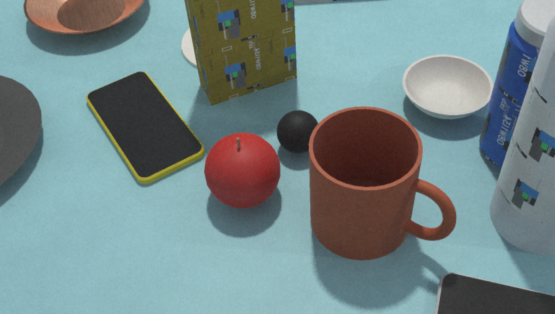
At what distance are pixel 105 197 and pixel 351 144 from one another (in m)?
0.23

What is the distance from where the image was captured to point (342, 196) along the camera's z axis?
18.18 inches

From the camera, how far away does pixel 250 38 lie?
23.80 inches

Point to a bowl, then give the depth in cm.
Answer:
[447, 86], 64.0 cm

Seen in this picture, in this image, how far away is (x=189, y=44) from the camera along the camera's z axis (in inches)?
27.76

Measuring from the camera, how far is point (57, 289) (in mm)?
514

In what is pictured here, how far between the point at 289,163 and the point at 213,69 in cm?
11.8

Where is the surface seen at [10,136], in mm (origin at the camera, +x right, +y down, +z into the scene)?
(-259, -20, 622)

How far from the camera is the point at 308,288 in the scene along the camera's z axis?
503 mm

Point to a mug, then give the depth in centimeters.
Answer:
(369, 162), 54.9 centimeters

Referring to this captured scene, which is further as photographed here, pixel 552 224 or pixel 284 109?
pixel 284 109

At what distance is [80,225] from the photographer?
55.5cm

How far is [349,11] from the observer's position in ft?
2.42

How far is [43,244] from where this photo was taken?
54.4cm

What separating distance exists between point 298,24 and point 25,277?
0.39m

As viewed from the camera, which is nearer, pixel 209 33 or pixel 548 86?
pixel 548 86

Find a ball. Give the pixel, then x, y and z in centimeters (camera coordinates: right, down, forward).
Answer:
[296,131], at (1.7, -2.3, 56.8)

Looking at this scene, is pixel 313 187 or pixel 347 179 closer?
pixel 313 187

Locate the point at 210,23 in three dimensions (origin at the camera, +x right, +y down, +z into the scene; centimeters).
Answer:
(-6.0, -11.9, 57.4)

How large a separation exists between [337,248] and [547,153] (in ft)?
0.57

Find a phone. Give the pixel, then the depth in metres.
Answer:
(144,127), 0.619 metres
